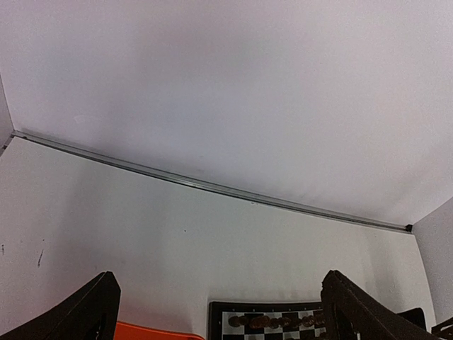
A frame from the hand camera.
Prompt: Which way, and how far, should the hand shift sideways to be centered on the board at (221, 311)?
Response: Probably 0.2 cm to the right.

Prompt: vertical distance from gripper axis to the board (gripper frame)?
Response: Looks like 21.4 cm down.

